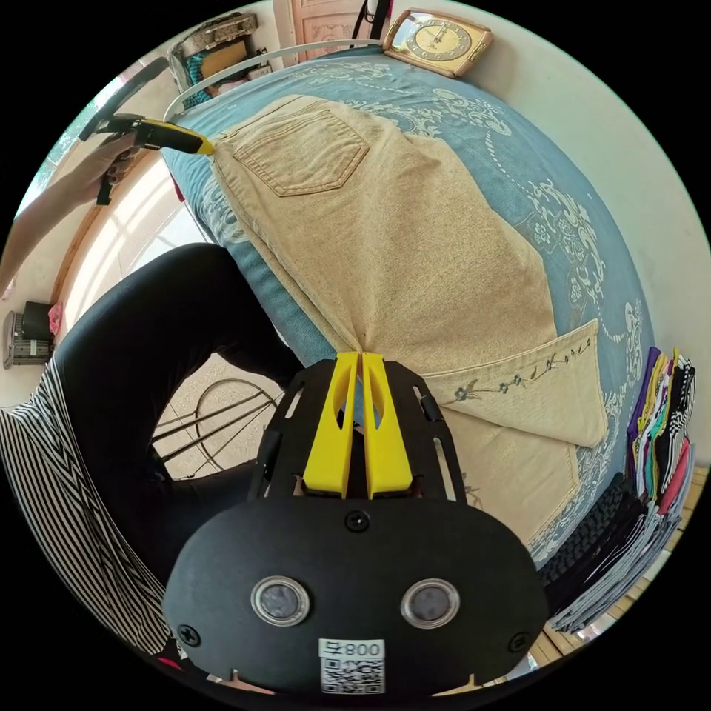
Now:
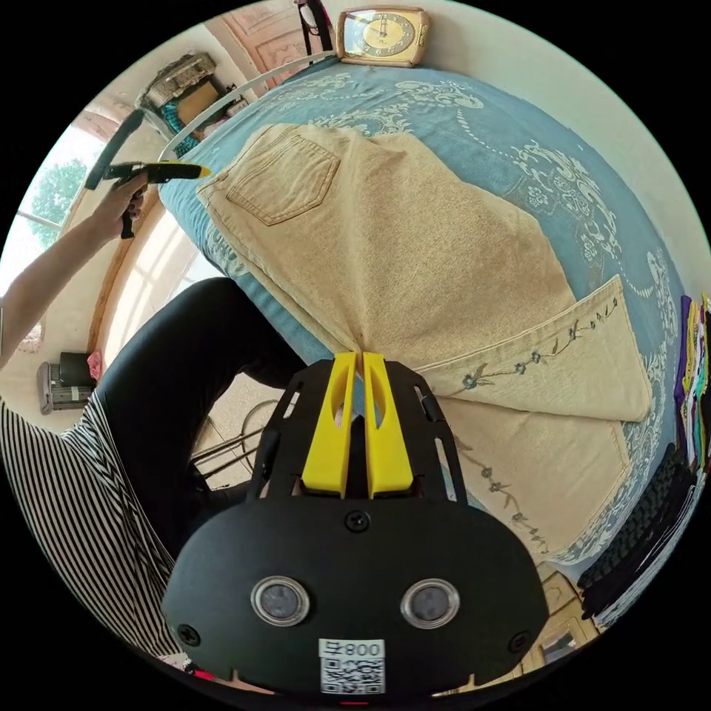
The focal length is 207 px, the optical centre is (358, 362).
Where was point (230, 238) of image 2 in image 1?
[233, 202]
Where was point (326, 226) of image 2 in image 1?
[343, 212]
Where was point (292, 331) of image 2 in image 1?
[289, 315]
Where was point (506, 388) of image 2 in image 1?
[489, 404]
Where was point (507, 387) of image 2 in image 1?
[491, 403]
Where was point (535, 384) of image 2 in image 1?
[513, 404]
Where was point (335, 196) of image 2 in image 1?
[358, 183]
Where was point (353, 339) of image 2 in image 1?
[356, 338]
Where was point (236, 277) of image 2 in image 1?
[230, 244]
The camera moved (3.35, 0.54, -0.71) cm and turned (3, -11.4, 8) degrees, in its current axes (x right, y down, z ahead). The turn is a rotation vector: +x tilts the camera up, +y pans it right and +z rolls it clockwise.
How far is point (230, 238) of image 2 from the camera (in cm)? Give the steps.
In image 1: (233, 202)
Lens distortion: too large to triangulate
Estimated depth: about 18.1 cm
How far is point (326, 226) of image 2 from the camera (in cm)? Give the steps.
In image 1: (343, 212)
Lens distortion: too large to triangulate
Estimated depth: about 18.3 cm
